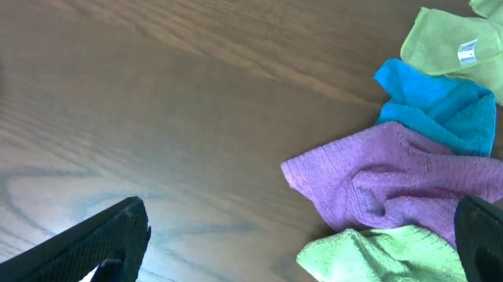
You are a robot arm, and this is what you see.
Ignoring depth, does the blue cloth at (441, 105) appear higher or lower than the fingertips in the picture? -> higher
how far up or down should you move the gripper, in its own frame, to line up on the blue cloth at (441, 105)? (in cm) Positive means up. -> -10.0
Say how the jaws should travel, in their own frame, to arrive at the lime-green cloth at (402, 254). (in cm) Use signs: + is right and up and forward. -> +10.9, -20.7, +16.4
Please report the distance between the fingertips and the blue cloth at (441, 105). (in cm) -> 36.9
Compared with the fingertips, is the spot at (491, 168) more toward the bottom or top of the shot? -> top
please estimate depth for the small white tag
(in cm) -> 41.5
